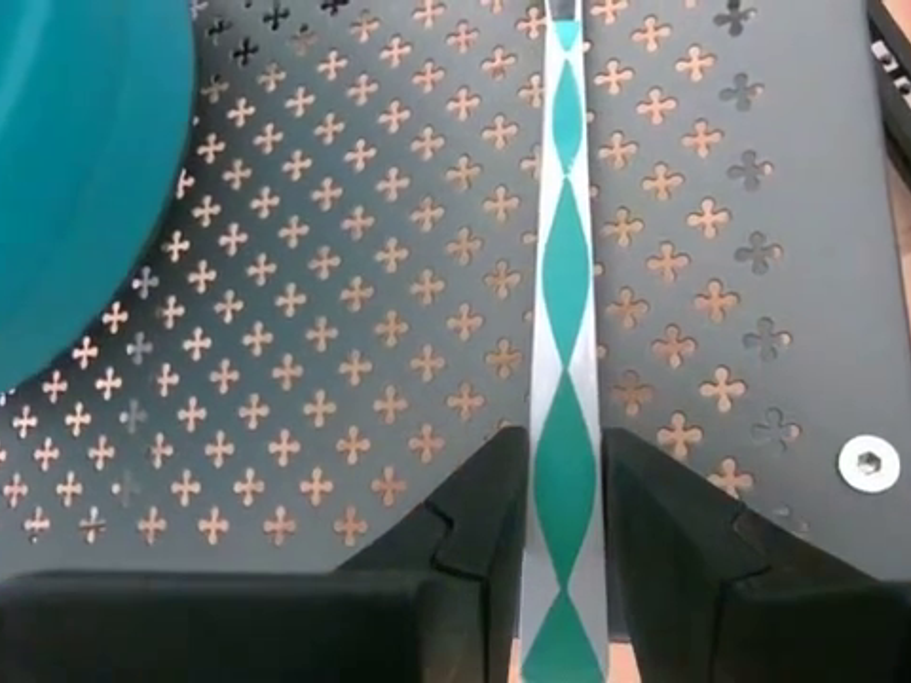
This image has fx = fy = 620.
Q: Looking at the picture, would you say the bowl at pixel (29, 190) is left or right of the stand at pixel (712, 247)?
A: left
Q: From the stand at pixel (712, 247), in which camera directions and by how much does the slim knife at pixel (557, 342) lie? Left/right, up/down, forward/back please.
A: left by 2.9 centimetres, then down by 1.8 centimetres, then forward by 0.0 centimetres
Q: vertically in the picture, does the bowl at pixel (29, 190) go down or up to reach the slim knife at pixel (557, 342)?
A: down
